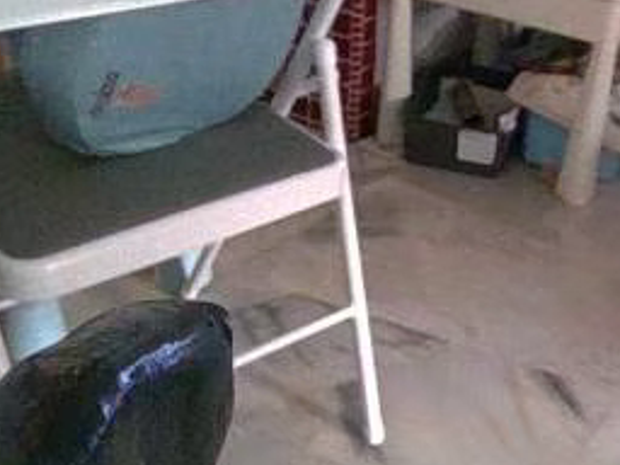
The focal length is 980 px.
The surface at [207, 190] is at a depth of 99.0 cm.
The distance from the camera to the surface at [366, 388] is 119.9 cm.
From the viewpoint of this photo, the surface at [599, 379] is 133.5 cm away.
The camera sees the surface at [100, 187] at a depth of 97.8 cm.
